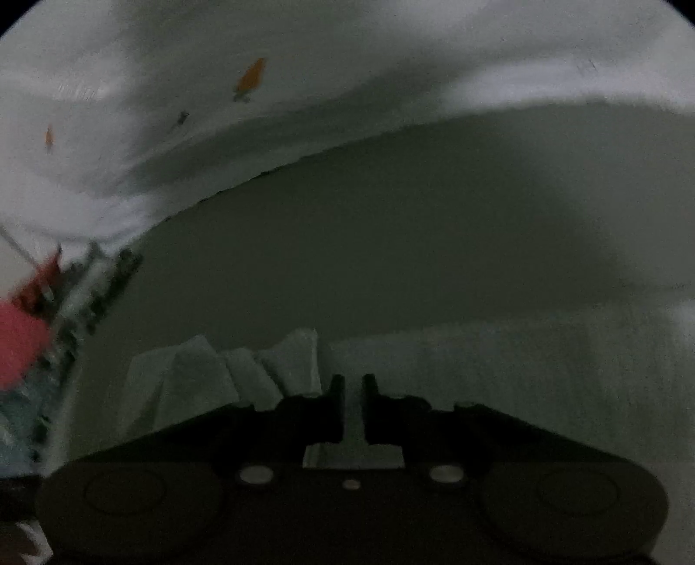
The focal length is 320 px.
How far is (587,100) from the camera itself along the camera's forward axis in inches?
9.27

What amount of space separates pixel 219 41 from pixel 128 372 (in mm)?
415

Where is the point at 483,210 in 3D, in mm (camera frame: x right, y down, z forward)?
(90, -62, 205)

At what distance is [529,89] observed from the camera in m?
0.288

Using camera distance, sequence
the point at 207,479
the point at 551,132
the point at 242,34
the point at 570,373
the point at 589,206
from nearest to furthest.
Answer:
the point at 207,479, the point at 570,373, the point at 589,206, the point at 551,132, the point at 242,34

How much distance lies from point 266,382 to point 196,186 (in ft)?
1.461

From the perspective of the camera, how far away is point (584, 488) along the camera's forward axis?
4.2 cm

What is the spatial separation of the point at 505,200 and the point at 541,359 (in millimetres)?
121

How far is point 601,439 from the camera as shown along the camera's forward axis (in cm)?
9.8

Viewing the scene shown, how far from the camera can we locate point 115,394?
0.273 metres

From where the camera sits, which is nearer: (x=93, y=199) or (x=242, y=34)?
(x=242, y=34)

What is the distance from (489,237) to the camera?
0.189 metres

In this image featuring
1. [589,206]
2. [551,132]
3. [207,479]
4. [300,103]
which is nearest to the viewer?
[207,479]

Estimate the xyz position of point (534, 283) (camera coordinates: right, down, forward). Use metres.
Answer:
(0.099, -0.009, 0.157)

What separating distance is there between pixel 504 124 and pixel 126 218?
68.6 cm

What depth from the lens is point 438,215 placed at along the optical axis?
0.723ft

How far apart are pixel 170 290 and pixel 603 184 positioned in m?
0.441

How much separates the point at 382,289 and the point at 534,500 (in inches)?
6.49

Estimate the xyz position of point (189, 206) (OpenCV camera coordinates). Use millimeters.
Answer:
(-298, -169, 511)

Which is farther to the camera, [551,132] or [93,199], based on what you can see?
[93,199]

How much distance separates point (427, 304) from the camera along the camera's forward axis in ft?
0.593

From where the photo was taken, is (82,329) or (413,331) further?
(82,329)

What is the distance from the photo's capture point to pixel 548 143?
0.717 feet
